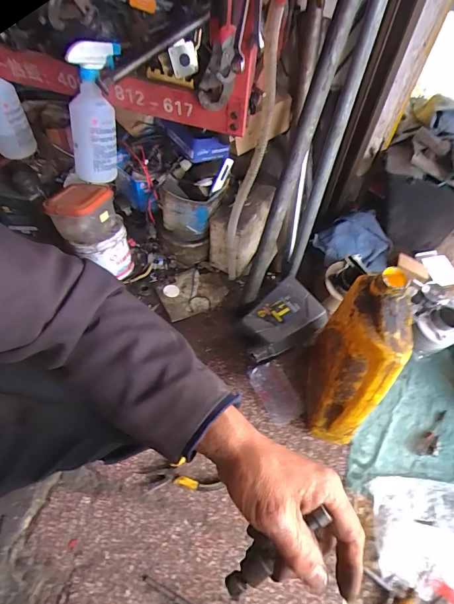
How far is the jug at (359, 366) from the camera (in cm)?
64.8
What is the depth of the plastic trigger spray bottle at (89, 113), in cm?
61.8
